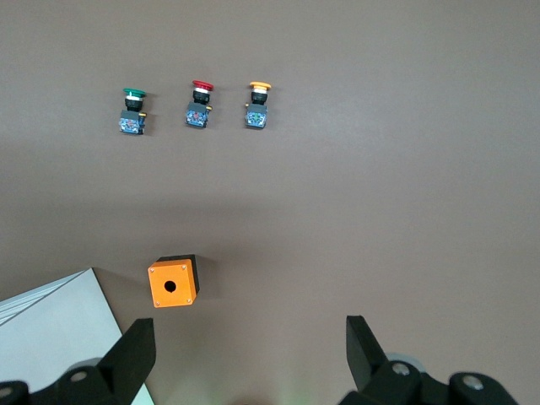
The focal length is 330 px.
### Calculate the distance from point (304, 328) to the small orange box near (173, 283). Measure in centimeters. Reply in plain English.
Straight line: 28 cm.

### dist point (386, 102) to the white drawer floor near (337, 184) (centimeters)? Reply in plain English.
I can't spot any white drawer floor.

